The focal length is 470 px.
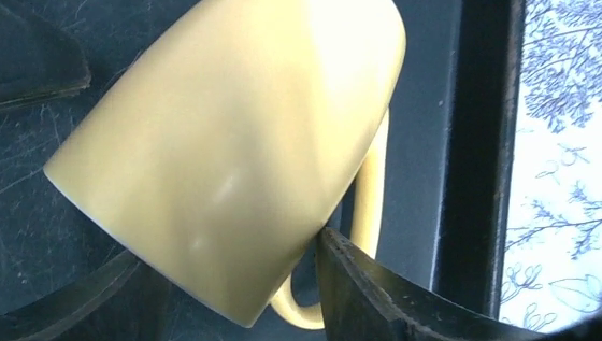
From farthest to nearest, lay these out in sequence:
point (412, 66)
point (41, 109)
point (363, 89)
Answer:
point (412, 66)
point (41, 109)
point (363, 89)

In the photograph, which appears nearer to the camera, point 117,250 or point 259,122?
point 259,122

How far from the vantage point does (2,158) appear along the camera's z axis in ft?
0.580

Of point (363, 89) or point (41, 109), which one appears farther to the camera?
point (41, 109)

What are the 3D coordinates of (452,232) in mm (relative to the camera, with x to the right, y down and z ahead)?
(63, 27, 205)

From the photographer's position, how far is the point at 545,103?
218mm

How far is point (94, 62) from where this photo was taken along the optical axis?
184 millimetres

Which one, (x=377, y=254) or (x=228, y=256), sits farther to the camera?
(x=377, y=254)

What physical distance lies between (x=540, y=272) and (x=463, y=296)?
4.5 cm

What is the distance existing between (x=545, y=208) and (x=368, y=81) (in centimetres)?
13.1

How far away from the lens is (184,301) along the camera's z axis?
0.625 ft

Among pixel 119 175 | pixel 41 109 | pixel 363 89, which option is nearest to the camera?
pixel 119 175

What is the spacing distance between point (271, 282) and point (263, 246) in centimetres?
1.2

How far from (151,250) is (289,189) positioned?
0.037m

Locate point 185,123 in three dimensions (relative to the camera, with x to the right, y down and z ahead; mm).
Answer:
(-28, -11, 110)

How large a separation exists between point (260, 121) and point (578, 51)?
17.5cm

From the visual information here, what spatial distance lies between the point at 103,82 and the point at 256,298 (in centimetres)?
11.8

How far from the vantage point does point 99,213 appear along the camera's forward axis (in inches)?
3.98

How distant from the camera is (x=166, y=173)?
0.107m

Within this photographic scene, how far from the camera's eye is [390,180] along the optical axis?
205 millimetres

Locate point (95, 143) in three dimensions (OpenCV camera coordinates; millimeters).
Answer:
(-51, -7, 109)

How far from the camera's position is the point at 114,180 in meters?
0.104

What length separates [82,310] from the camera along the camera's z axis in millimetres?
78
